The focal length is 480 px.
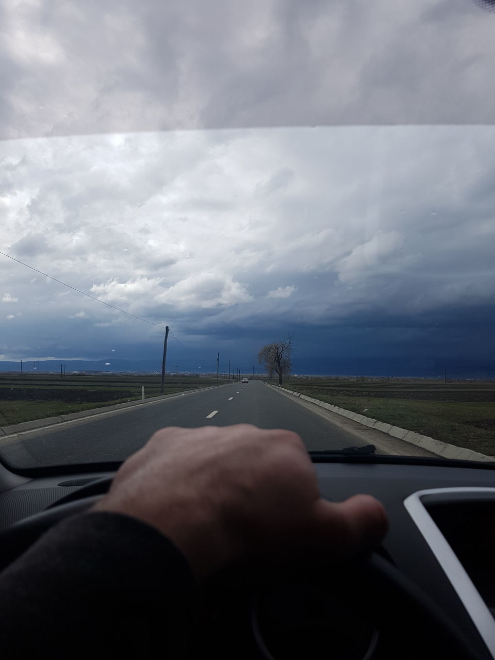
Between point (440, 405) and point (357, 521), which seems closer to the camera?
point (357, 521)

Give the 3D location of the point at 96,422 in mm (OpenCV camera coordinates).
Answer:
(-3726, 2274, 11906)

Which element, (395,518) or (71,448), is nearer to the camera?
(395,518)

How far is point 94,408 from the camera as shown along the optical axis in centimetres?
1606

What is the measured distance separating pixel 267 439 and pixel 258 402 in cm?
1706

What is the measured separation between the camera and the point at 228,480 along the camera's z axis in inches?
45.1

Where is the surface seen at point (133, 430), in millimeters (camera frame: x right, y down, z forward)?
(-2294, 2014, 9680)

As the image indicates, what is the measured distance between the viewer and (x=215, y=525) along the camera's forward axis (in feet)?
3.56

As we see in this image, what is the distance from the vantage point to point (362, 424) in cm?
1173

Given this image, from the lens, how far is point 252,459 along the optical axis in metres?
1.19

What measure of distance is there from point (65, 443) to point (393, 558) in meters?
6.82

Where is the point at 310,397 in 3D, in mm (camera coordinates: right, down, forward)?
(3039, 3238, 23188)

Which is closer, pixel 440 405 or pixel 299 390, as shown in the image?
pixel 440 405

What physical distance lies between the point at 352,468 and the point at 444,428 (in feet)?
16.4

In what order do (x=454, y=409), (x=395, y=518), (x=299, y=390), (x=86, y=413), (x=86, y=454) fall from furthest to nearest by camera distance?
(x=299, y=390), (x=86, y=413), (x=454, y=409), (x=86, y=454), (x=395, y=518)

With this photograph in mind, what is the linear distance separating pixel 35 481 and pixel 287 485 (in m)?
3.40

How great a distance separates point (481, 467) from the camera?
12.9 ft

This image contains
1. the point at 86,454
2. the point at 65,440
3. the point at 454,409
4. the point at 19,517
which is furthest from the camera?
the point at 454,409

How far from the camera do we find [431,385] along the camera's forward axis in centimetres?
3388

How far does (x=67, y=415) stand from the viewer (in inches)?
515

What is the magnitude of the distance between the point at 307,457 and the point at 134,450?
6136 mm

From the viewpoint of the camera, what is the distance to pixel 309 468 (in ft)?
3.96

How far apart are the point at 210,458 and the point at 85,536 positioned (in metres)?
0.33
